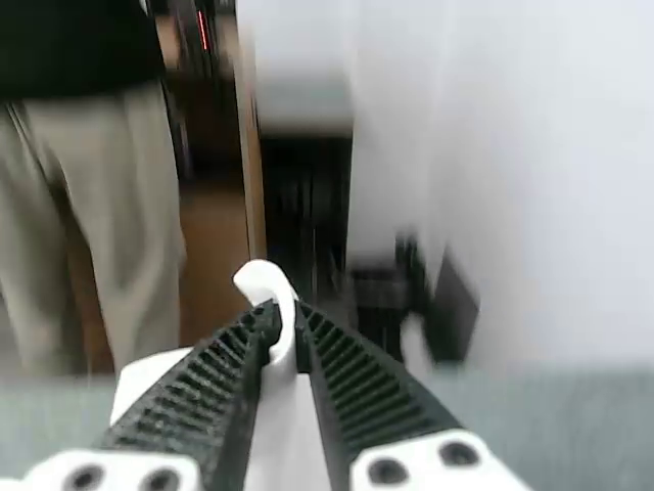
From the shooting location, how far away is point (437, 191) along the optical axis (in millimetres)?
908

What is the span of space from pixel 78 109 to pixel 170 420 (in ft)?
2.449

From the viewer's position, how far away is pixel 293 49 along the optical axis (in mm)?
987

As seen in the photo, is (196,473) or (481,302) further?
(481,302)

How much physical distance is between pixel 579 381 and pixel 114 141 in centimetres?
73.2

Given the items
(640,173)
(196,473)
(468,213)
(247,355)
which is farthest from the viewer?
(468,213)

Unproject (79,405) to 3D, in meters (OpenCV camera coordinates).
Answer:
(-0.282, 0.194, 0.544)

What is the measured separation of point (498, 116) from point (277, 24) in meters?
0.508

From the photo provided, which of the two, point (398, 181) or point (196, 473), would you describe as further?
point (398, 181)

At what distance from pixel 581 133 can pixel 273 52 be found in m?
0.653

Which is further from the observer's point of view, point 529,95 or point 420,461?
point 529,95

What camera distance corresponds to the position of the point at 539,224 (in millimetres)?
659

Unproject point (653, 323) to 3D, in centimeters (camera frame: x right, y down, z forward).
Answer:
(35.8, 9.1, 50.0)

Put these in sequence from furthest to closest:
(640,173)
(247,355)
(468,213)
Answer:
(468,213) → (640,173) → (247,355)

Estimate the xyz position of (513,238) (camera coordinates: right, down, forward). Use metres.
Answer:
(0.297, -0.001, 0.721)

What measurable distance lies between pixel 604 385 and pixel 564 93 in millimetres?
347

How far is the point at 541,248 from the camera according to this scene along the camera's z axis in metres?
0.661

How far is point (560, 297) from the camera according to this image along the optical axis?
63.5 cm

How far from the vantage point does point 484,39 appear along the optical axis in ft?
2.319

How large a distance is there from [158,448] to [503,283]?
0.758 meters

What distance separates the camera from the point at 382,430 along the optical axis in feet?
0.288

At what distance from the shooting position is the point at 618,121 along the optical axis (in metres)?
0.508

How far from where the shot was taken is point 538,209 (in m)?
0.657
